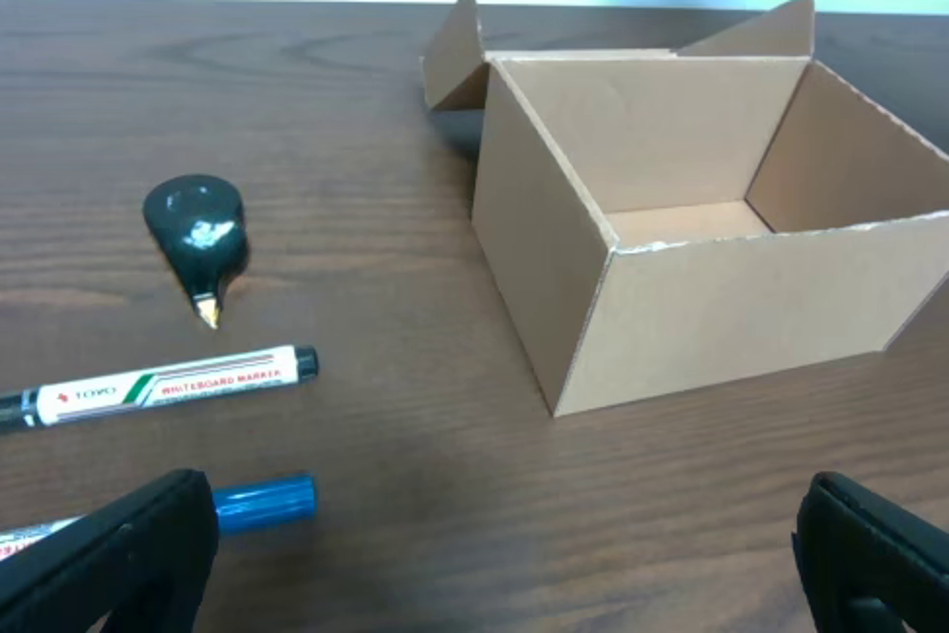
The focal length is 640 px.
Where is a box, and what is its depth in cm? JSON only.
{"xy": [723, 221], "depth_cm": 39.9}
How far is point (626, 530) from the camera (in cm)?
24.2
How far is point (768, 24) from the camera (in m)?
0.381
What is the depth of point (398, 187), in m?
0.376
